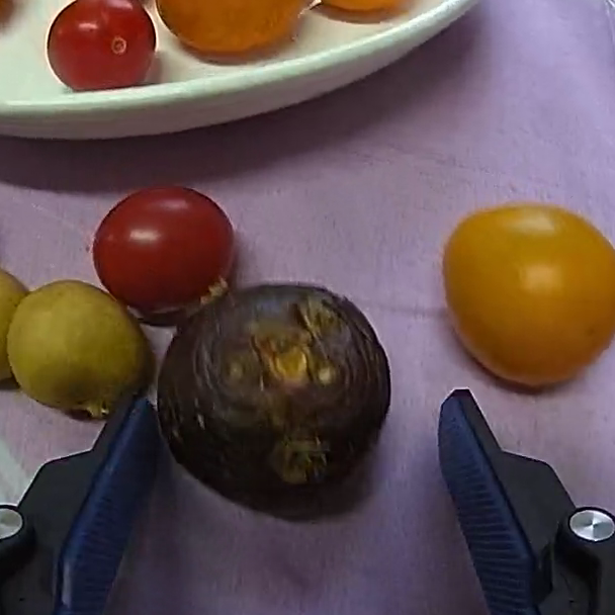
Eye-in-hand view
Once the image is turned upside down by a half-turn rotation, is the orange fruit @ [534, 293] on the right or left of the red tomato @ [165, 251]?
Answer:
left
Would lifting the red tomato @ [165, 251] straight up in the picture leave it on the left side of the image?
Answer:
yes
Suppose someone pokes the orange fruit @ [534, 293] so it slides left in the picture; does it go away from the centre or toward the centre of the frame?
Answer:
toward the centre
